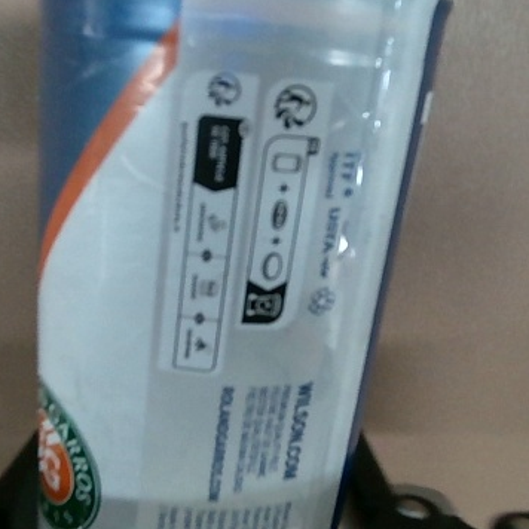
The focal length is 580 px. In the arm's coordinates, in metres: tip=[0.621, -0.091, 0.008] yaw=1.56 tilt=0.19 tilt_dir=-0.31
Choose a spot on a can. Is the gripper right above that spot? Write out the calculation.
Can: pixel (234, 278)
Where the gripper would land: (203, 419)
Error right in the image ≈ 0.012 m
Error up in the image ≈ 0.069 m
Image right, in the arm's axes = (cos(yaw), sin(yaw)) = (cos(1.56), sin(1.56)) = (0.011, 1.000)
Image up, in the arm's axes = (-sin(yaw), cos(yaw)) = (-1.000, 0.011)
Move = error right * image right + error up * image up = 0.012 * (0.011, 1.000) + 0.069 * (-1.000, 0.011) = (-0.069, 0.013) m
New position = tip + move = (0.621, -0.091) + (-0.069, 0.013) = (0.552, -0.078) m
Distance to move = sqrt((-0.069)^2 + 0.013^2) = 0.070 m
Lined up (within 0.02 m)? 0.070 >= 0.02, so no
